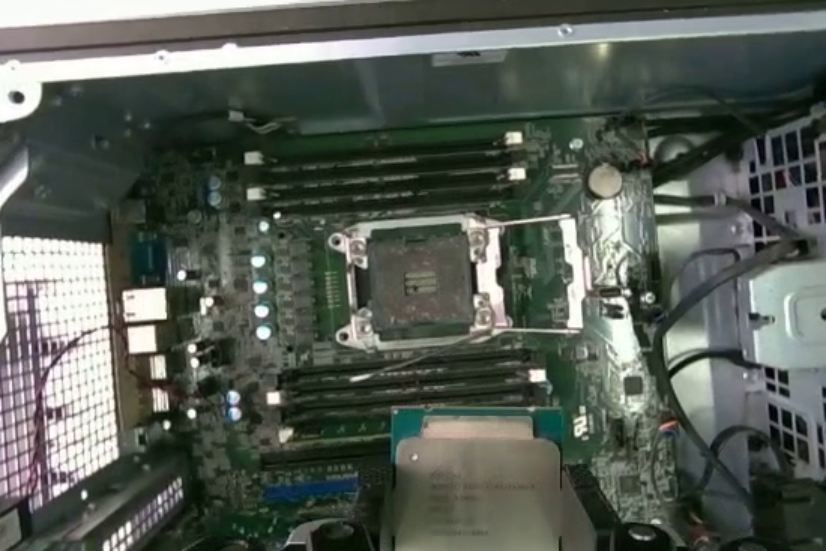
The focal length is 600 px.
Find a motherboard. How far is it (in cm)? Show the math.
Location: (352, 277)
Opposite edges: (170, 341), (639, 311)
Size in pixels = √((639 − 170)² + (341 − 311)²) = 470 px
Actual size ≈ 27.5 cm
Distance from the camera = focal length × actual size / size in pixels = 600 × 27.5 / 470 = 35.1 cm
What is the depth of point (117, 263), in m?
0.319
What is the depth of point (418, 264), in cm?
34.9
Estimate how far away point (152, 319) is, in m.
0.317
